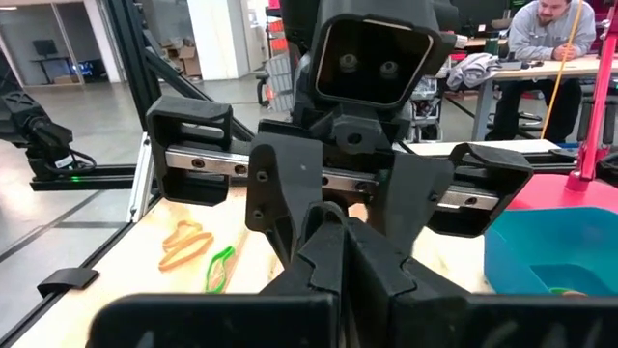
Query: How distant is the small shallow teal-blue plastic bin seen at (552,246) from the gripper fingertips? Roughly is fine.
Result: 13 inches
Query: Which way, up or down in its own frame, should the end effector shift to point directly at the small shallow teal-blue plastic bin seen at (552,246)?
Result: down
